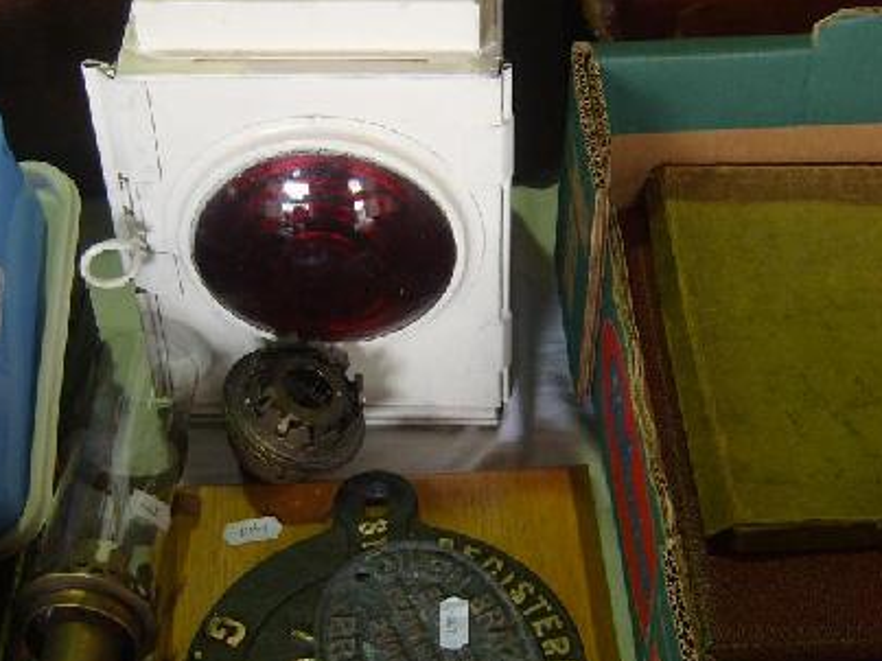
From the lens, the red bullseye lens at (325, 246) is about 1133 mm away.
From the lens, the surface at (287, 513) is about 1142 mm away.
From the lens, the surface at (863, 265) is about 1213 mm away.
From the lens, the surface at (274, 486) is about 1149 mm away.
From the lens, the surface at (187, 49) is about 1056 mm away.
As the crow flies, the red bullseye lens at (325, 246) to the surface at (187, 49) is 130 mm.
